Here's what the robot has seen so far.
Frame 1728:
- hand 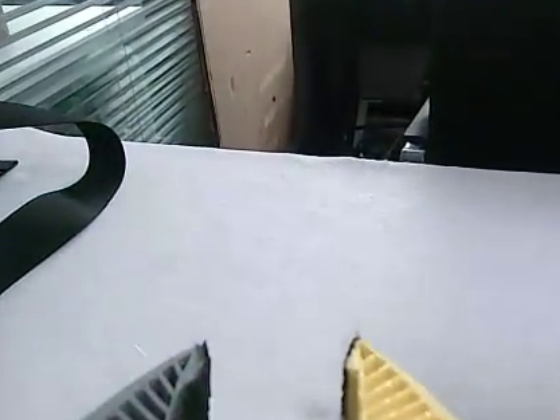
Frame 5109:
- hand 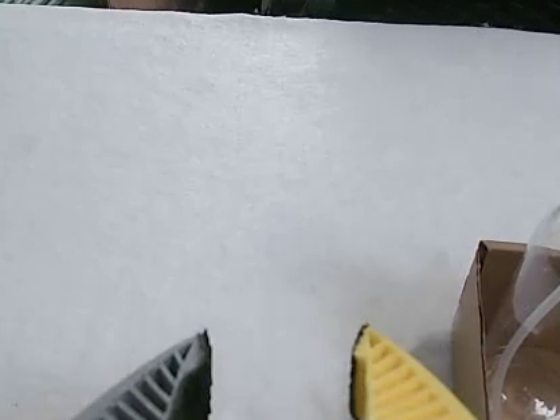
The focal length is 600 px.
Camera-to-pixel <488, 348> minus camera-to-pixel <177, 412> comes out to 11.5 centimetres.
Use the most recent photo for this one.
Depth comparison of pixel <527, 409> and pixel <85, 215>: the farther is pixel <85, 215>.
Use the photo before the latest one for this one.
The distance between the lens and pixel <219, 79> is 109.3 centimetres.
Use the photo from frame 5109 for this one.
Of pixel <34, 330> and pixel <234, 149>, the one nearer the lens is pixel <34, 330>.
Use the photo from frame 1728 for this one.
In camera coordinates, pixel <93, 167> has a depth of 49.7 centimetres.
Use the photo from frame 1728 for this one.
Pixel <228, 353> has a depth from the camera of 32.3 centimetres.
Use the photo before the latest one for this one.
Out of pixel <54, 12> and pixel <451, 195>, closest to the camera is pixel <451, 195>.
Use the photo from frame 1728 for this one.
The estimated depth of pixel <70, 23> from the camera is 76.2 centimetres.
